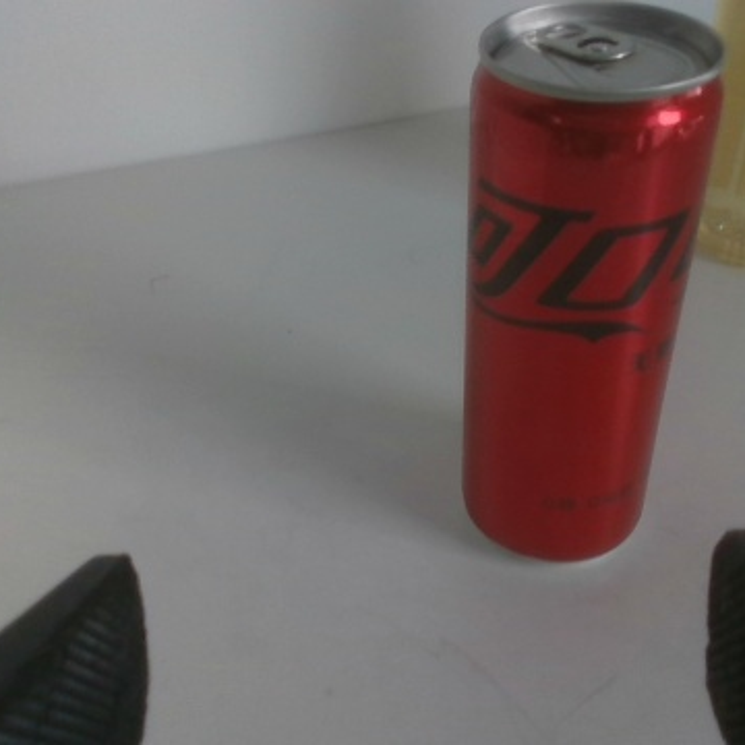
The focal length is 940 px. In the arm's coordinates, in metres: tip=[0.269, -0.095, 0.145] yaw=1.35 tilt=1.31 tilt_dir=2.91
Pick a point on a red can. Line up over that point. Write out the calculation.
Red can: at (582, 278)
Going straight down, the gripper lands: below the image
Offset right in the image ~ 0.038 m
Offset up in the image ~ 0.101 m
Image right, in the arm's axes = (cos(yaw), sin(yaw)) = (cos(1.35), sin(1.35)) = (0.219, 0.976)
Image up, in the arm's axes = (-sin(yaw), cos(yaw)) = (-0.976, 0.219)
Move = offset right * image right + offset up * image up = 0.038 * (0.219, 0.976) + 0.101 * (-0.976, 0.219) = (-0.090, 0.059) m
New position = tip + move = (0.269, -0.095) + (-0.090, 0.059) = (0.179, -0.036) m
Distance to move = sqrt((-0.090)**2 + 0.059**2) = 0.108 m
Lined up to begin with (within 0.02 m)? 0.108 >= 0.02, so no
